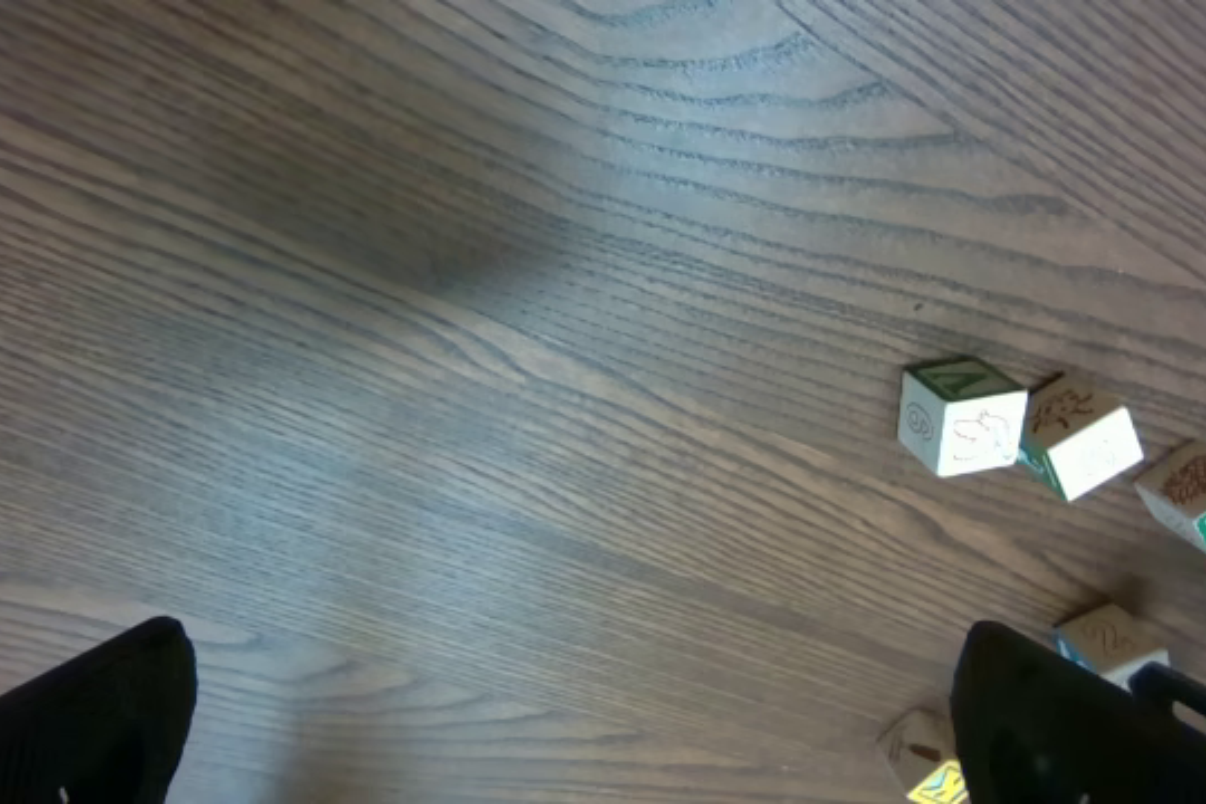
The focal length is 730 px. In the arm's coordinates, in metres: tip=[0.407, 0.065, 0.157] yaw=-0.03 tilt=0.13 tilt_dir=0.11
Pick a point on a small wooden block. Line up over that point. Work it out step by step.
Small wooden block: at (1079, 432)
Spot straight below the gripper: (502, 298)
Offset right in the image ≈ 0.203 m
Offset up in the image ≈ -0.045 m
Image right, in the arm's axes = (cos(yaw), sin(yaw)) = (cos(-0.03), sin(-0.03)) = (1.000, -0.030)
Image up, in the arm's axes = (-sin(yaw), cos(yaw)) = (0.030, 1.000)
Move = offset right × image right + offset up × image up = 0.203 × (1.000, -0.030) + (-0.045) × (0.030, 1.000) = (0.202, -0.051) m
New position = tip + move = (0.407, 0.065) + (0.202, -0.051) = (0.609, 0.014) m
Length of the move = √(0.202² + (-0.051)²) = 0.208 m
Lined up before moving (within 0.02 m)? 0.208 ≥ 0.02, so no
